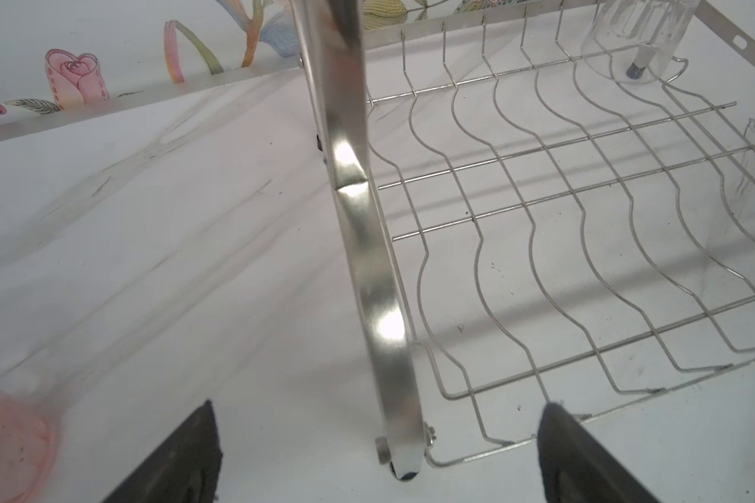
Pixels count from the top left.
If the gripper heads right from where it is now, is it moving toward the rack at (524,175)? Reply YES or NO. YES
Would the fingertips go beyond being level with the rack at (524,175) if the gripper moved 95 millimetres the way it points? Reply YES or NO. NO
